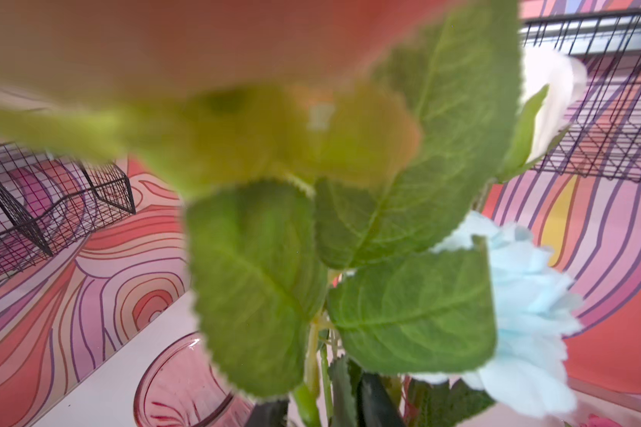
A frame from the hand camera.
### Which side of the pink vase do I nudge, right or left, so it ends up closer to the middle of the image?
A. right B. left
B

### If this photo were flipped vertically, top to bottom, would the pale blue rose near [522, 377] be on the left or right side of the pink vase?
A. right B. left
A

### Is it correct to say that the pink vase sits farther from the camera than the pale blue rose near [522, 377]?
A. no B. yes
B

